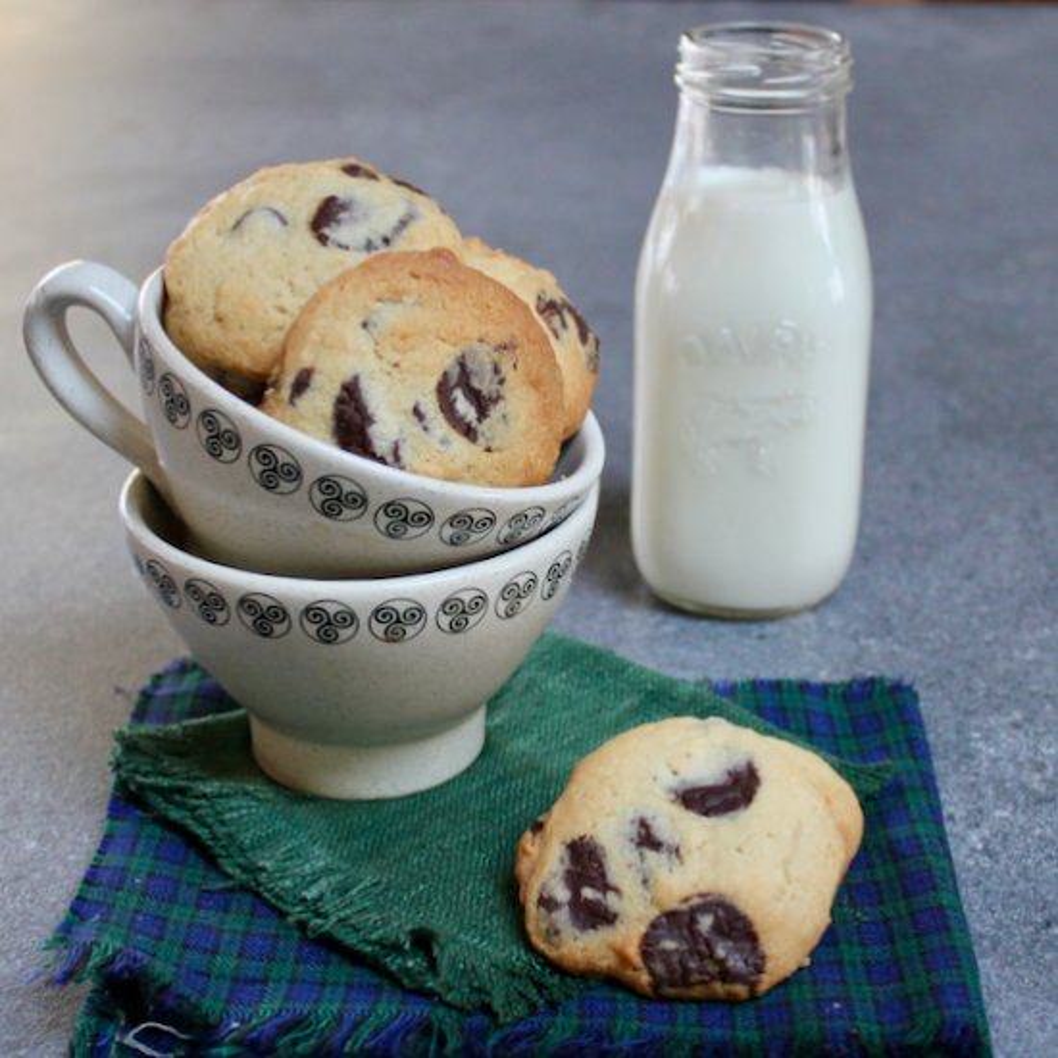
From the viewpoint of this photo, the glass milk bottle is 73.3 cm away.
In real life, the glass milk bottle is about 15.6 cm long.
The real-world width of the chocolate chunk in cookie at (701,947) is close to 2.5 cm.
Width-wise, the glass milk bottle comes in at 6.2 cm.
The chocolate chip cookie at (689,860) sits 57.5 cm from the camera.
